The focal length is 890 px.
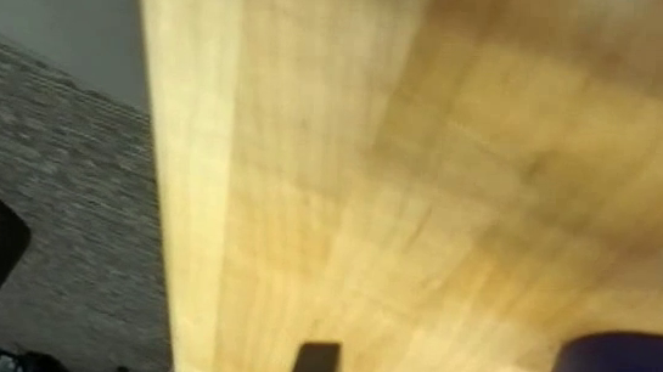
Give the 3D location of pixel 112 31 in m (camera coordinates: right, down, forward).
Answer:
(-0.516, -0.364, 2.250)

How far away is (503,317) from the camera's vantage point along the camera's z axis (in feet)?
0.640

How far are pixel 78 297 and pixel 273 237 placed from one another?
14.880 ft

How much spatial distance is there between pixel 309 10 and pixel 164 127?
0.065 m

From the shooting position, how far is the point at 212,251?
0.240m

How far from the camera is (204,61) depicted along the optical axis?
0.162 meters

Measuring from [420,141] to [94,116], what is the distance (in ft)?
8.728

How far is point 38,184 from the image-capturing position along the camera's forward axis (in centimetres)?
340.9

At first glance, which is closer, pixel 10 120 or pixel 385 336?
pixel 385 336

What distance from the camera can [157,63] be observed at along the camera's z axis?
171 millimetres

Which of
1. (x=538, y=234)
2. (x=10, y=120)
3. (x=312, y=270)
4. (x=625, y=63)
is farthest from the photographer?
(x=10, y=120)

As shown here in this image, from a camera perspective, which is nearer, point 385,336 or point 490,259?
point 490,259

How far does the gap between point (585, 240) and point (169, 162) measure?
0.315ft

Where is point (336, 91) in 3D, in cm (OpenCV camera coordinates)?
(0.1, -1.5, 15.0)

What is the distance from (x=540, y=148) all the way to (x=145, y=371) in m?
5.326

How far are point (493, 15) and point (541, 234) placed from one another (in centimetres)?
5.3

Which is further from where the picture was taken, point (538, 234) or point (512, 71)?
point (538, 234)

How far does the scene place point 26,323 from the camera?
5512mm

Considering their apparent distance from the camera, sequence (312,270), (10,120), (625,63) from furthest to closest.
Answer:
1. (10,120)
2. (312,270)
3. (625,63)

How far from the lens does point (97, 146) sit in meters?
2.894

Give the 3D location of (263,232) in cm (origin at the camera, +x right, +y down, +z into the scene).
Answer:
(-1.6, 1.1, 21.5)

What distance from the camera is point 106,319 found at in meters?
4.697

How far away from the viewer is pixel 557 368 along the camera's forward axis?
0.189m
